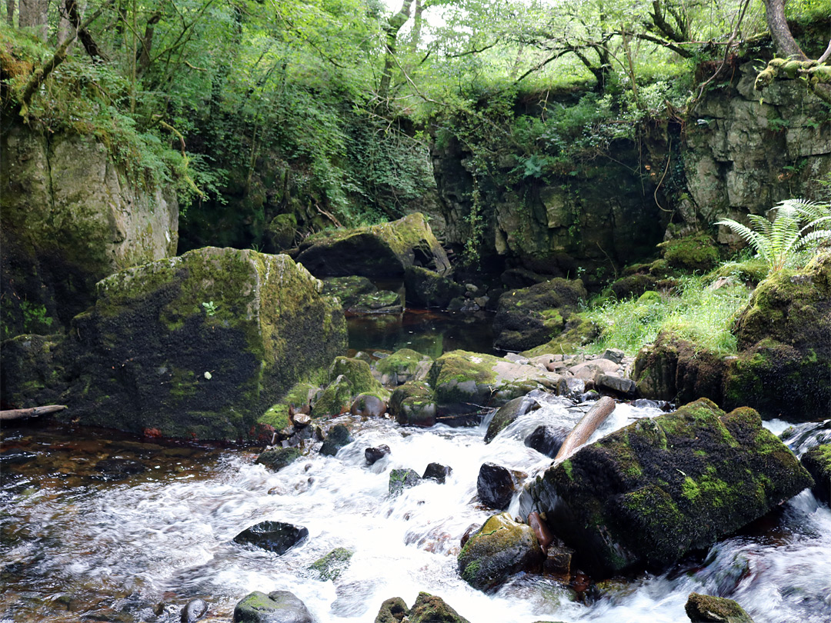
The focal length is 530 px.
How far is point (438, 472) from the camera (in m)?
4.965
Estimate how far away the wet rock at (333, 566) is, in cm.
378.1
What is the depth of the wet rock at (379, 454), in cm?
550.0
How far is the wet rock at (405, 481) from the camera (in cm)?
491.4
